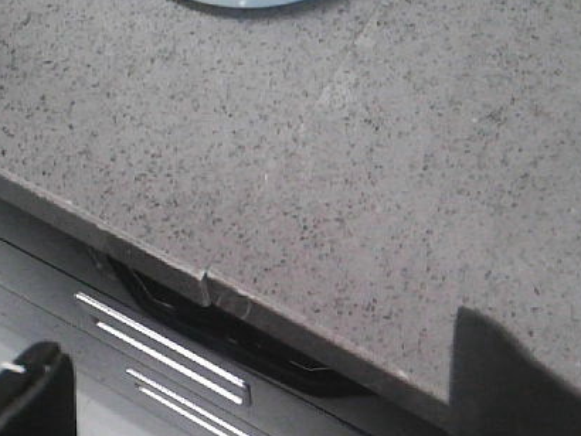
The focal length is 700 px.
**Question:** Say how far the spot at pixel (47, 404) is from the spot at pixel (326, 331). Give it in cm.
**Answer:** Estimated: 21.1 cm.

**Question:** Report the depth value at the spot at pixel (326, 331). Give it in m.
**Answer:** The camera is 0.305 m from the spot at pixel (326, 331).

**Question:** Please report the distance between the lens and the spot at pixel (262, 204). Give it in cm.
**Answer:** It's roughly 33.2 cm from the lens.

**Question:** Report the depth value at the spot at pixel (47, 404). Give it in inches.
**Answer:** It's about 4.0 in away.

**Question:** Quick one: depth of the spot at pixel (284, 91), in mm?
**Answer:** Maybe 363 mm.

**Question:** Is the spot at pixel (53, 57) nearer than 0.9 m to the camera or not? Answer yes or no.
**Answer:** Yes

